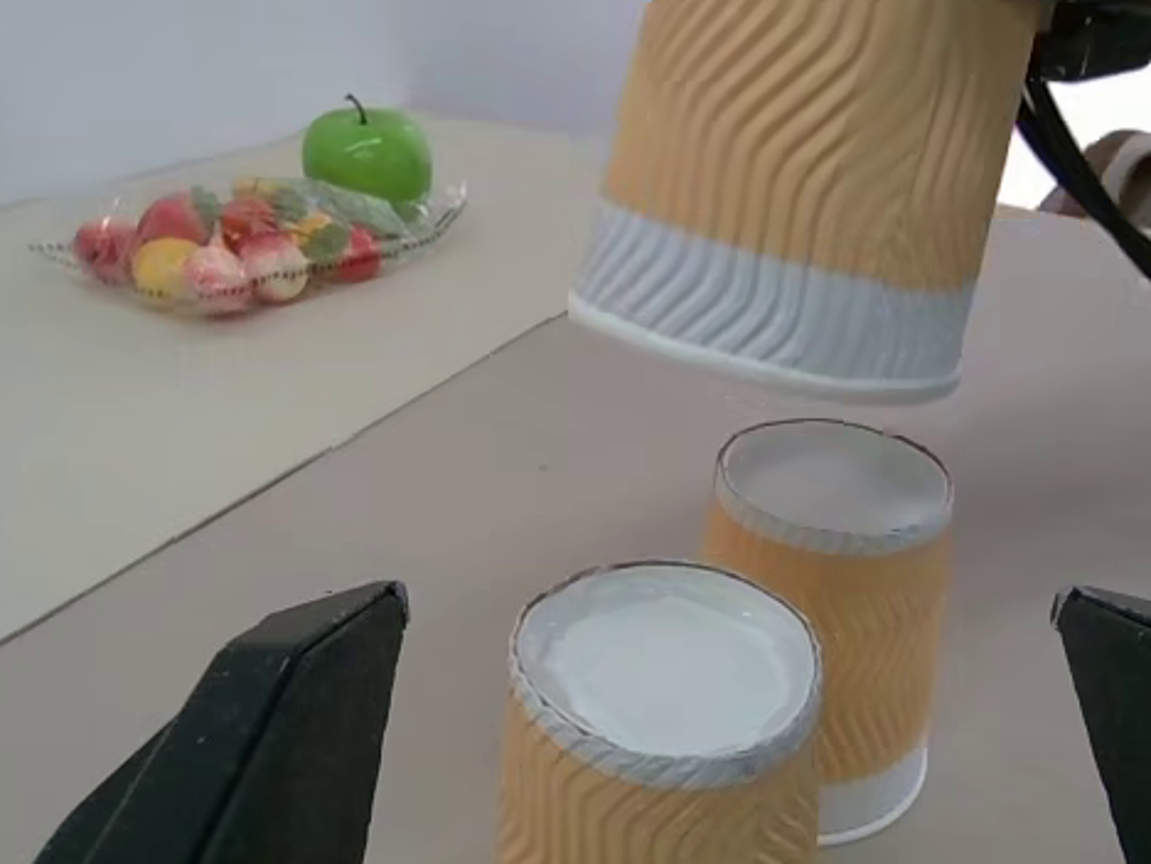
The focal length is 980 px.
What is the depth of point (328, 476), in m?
0.369
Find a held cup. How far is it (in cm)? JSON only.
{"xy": [807, 161], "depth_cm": 13.9}
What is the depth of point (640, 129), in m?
0.153
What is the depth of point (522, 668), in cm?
15.4
